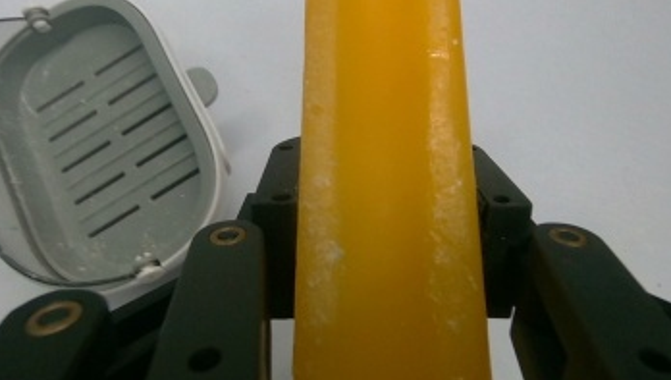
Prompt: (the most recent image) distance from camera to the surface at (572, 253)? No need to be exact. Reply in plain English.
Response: Measured from the camera, the surface at (572, 253) is 7 cm away.

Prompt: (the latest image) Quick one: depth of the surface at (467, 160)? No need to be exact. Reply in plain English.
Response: In camera coordinates, the surface at (467, 160) has a depth of 8 cm.

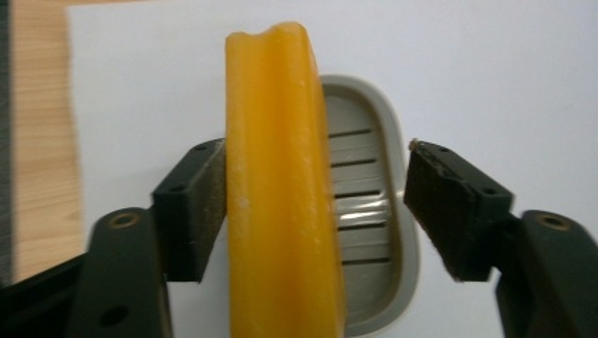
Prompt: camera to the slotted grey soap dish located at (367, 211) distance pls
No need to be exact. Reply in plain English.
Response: The range from the camera to the slotted grey soap dish located at (367, 211) is 15 cm.

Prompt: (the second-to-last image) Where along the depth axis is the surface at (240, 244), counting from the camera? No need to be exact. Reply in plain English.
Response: The distance between the lens and the surface at (240, 244) is 8 cm.

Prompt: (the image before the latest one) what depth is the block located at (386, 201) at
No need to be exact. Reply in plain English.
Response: Relative to the camera, the block located at (386, 201) sits at a depth of 7 cm.

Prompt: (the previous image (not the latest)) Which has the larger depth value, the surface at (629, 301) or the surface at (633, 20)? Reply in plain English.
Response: Of the surface at (629, 301) and the surface at (633, 20), the one with the larger depth is the surface at (633, 20).

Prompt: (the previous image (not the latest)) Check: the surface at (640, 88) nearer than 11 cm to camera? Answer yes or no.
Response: No

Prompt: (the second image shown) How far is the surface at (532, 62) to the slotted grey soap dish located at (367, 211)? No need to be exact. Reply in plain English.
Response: Straight-line distance, the surface at (532, 62) to the slotted grey soap dish located at (367, 211): 22 cm.

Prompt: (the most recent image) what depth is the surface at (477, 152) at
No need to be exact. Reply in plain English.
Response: From where the picture was taken, the surface at (477, 152) is about 22 cm away.

